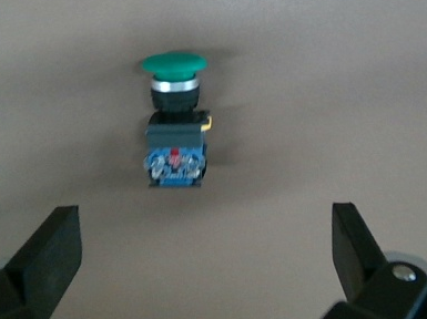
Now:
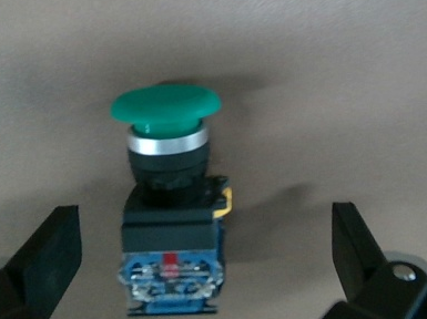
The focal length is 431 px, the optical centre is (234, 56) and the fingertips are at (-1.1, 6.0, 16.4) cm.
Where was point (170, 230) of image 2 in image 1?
[175, 136]
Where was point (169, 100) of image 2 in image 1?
[176, 60]
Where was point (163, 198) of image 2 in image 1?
[172, 117]
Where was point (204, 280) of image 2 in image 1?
[194, 166]
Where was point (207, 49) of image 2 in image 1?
[200, 31]
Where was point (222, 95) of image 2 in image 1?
[208, 59]
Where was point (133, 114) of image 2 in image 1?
[156, 67]
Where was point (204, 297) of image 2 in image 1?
[194, 177]
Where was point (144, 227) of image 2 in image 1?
[160, 134]
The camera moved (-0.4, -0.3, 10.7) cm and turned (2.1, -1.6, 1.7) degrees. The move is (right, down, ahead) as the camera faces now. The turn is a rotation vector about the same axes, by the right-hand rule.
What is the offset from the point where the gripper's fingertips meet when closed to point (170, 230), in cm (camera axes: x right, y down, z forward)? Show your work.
In image 1: (175, 136)
Lens distortion: small
Without the rotation = (175, 136) rotated by (-2.1, 1.6, -1.7) degrees = (189, 154)
Disparity in y = 154 - 230 = -76 px
Pixels from centre = 154 - 56 = 98 px
Depth = (focal length * move down - pixels from centre * move ahead) / disparity = (431 * (-0.3) - 98 * 10.7) / (-76) = (-129.3 - 1048.6) / (-76) = -1177.9 / (-76) = 15.5 cm
Right of the camera = (x - centre x) * depth / focal length = (170 - 234) * 15.5 / 431 = -2.3 cm
Down from the camera = (y - centre y) * depth / focal length = (230 - 56) * 15.5 / 431 = 6.3 cm
Offset = (right, down, depth) - fingertips = (-2.3, 6.3, 15.5) - (-1.1, 6.0, 16.4) = (-1.2, 0.3, -0.9) cm
Between the fingers? yes
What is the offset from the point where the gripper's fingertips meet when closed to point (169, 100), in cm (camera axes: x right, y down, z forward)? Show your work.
In image 1: (176, 60)
Lens distortion: small
Without the rotation = (176, 60) rotated by (-2.1, 1.6, -1.7) degrees = (189, 77)
Disparity in y = 77 - 100 = -23 px
Pixels from centre = 77 - 56 = 21 px
Depth = (focal length * move down - pixels from centre * move ahead) / disparity = (431 * (-0.3) - 21 * 10.7) / (-23) = (-129.3 - 224.7) / (-23) = -354 / (-23) = 15.4 cm
Right of the camera = (x - centre x) * depth / focal length = (169 - 234) * 15.4 / 431 = -2.3 cm
Down from the camera = (y - centre y) * depth / focal length = (100 - 56) * 15.4 / 431 = 1.6 cm
Offset = (right, down, depth) - fingertips = (-2.3, 1.6, 15.4) - (-1.1, 6.0, 16.4) = (-1.2, -4.4, -1.0) cm
Between the fingers? no
